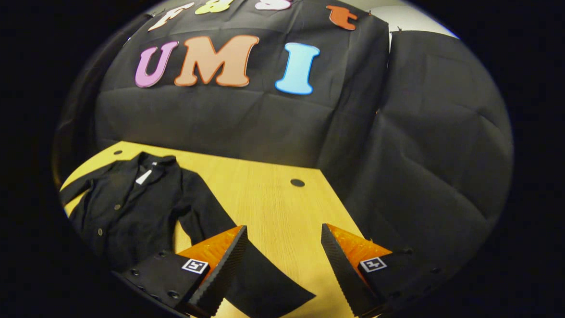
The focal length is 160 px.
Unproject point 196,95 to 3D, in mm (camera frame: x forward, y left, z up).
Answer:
(566, 370, 319)

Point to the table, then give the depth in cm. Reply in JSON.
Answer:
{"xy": [265, 198], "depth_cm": 41.7}

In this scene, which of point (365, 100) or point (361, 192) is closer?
point (365, 100)

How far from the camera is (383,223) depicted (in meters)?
0.597

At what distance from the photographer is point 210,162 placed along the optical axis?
578 millimetres

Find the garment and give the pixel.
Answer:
(136,208)

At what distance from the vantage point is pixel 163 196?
1.030ft

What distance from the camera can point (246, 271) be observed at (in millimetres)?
191

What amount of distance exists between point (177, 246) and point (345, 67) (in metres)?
0.923

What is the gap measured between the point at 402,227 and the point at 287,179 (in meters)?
0.581

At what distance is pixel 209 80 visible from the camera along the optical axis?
0.547m

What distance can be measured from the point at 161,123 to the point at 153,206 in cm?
52.5

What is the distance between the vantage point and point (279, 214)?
0.364 meters

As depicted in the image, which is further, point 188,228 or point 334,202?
point 334,202

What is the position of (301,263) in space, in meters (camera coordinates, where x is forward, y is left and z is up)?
(0.226, -0.035, -0.213)

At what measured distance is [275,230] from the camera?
0.306 meters

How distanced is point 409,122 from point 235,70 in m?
0.794

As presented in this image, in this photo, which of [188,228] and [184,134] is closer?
[188,228]

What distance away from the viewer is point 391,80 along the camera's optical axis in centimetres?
59.0
